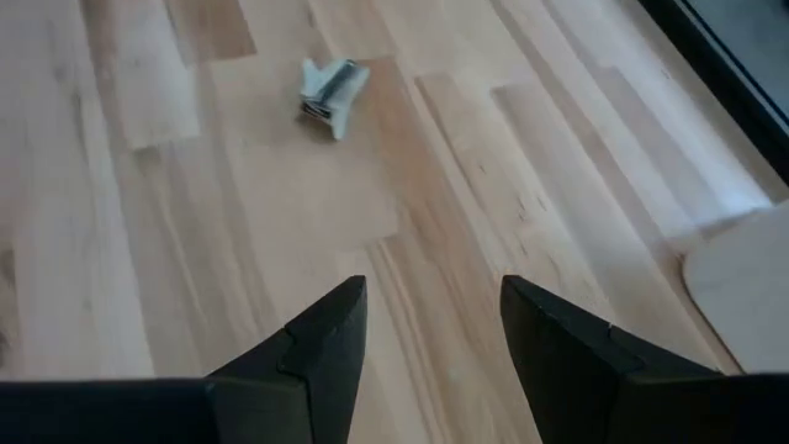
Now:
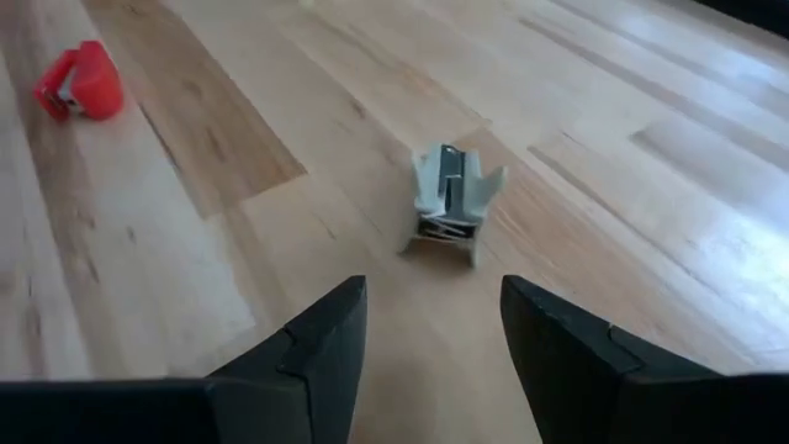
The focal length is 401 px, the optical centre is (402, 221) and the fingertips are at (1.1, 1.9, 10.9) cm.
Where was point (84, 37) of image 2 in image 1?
out of view
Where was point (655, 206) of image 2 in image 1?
[474, 138]
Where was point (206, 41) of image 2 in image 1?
out of view
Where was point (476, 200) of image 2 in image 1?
[339, 98]
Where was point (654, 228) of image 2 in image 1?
[463, 151]
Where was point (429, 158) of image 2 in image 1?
[330, 66]
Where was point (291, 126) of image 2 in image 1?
[258, 17]
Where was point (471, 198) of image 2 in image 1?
[337, 96]
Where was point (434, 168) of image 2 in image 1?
[329, 72]
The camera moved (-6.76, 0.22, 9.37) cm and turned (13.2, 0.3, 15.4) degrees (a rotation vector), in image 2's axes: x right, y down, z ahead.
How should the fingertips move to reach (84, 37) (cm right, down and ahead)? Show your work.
Same point in image 1: out of view, so can't triangulate
Estimated depth: about 21.8 cm
Right of the camera: about -17.6 cm
Down from the camera: about -10.1 cm
From the fingertips = (right, down, depth) - fingertips = (-17.6, -10.1, 21.8) - (1.1, 1.9, 10.9) = (-18.7, -12.0, 10.9) cm
Between the fingers? no
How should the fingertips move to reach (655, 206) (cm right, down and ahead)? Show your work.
Same point in image 1: (474, 138)
Lens distortion: small
Without the rotation = (474, 138) rotated by (-13.2, -0.3, -15.4) degrees = (458, 215)
Disparity in x = 458 - 655 = -197 px
Pixels from centre = 458 - 402 = 56 px
Depth = (focal length * move right - pixels from centre * move ahead) / disparity = (401 * (-6.76) - 56 * 9.37) / (-197) = (-2710.76 - 524.72) / (-197) = -3235.48 / (-197) = 16.4 cm
Right of the camera = (x - centre x) * depth / focal length = (655 - 402) * 16.4 / 401 = 10.3 cm
Down from the camera = (y - centre y) * depth / focal length = (206 - 221) * 16.4 / 401 = -0.6 cm
From the fingertips = (right, down, depth) - fingertips = (10.3, -0.6, 16.4) - (1.1, 1.9, 10.9) = (9.2, -2.5, 5.5) cm
Between the fingers? no
